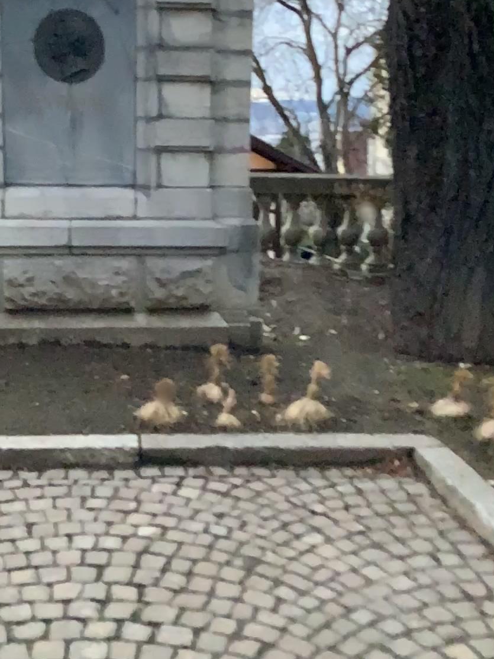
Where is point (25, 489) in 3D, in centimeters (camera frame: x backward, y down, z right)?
(-377, 64, -89)

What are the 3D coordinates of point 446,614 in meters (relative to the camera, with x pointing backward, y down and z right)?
(-3.05, 0.88, 0.62)

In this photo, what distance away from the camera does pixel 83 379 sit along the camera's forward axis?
15.7 feet

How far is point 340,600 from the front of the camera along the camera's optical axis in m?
3.08

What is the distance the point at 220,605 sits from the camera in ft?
9.77

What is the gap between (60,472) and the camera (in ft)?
13.0

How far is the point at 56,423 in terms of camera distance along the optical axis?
14.2 feet

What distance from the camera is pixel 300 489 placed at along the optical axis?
3.92 metres

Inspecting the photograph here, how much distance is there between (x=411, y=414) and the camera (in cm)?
452

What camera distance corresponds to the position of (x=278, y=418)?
4.49m

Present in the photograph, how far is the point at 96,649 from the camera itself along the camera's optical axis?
2.69 metres

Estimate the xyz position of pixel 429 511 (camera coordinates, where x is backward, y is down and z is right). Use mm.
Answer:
(-3777, 708, 706)
